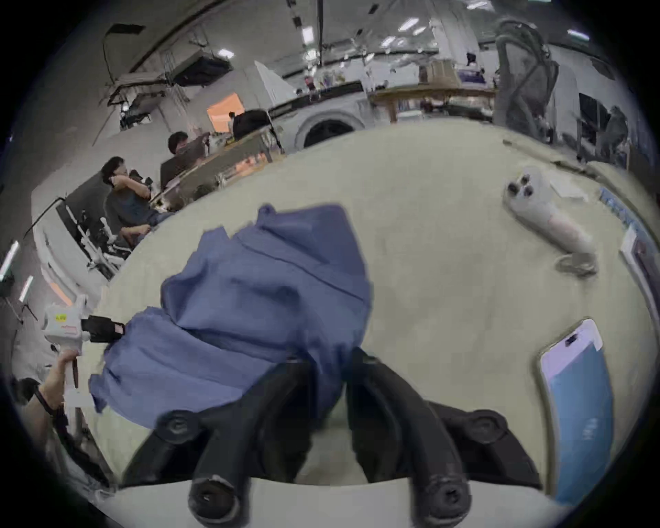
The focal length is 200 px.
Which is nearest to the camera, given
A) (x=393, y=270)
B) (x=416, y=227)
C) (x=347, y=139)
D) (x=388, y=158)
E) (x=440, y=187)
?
(x=393, y=270)

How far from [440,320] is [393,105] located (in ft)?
4.284

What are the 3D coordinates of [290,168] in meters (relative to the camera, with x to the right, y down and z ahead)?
(-0.116, -0.284, 0.531)

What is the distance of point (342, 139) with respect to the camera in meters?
0.675

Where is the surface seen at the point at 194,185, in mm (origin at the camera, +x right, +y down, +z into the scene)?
(-893, -519, 1024)

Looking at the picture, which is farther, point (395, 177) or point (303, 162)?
point (303, 162)

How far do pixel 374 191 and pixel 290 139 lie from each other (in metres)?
1.038

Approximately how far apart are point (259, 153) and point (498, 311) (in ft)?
4.338

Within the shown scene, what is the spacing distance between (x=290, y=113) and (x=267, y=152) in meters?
0.294

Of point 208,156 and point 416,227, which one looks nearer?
point 416,227

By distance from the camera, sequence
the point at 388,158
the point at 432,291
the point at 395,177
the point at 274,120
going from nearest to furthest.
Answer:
1. the point at 432,291
2. the point at 395,177
3. the point at 388,158
4. the point at 274,120

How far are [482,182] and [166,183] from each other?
60.10 inches

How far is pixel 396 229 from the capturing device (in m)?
0.187

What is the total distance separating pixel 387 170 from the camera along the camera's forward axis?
301mm

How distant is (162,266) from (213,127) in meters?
6.524

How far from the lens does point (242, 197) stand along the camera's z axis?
47.7 cm

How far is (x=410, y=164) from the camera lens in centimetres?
29.7

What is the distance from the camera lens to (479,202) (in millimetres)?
176

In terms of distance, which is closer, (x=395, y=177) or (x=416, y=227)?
(x=416, y=227)

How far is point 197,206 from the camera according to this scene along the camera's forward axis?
712 mm

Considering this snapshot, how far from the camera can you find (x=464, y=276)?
126mm

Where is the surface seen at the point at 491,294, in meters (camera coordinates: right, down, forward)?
(0.116, 0.021, 0.108)

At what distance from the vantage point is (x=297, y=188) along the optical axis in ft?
1.192
